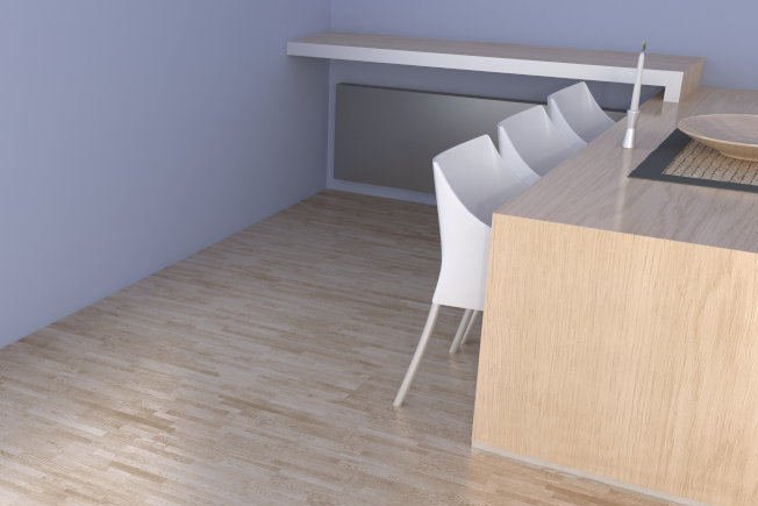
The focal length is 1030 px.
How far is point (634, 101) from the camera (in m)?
3.38
